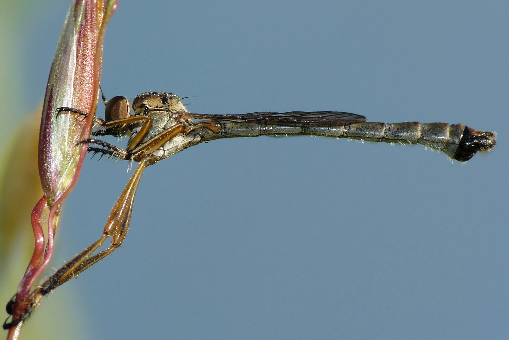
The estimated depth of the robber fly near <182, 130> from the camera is 1.9 cm.
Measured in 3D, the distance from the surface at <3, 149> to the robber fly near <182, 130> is 0.6 cm.
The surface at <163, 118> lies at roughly 1.9 cm from the camera.
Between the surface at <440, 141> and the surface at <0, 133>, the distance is 1.6 cm.
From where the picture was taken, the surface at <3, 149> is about 1.7 cm away.
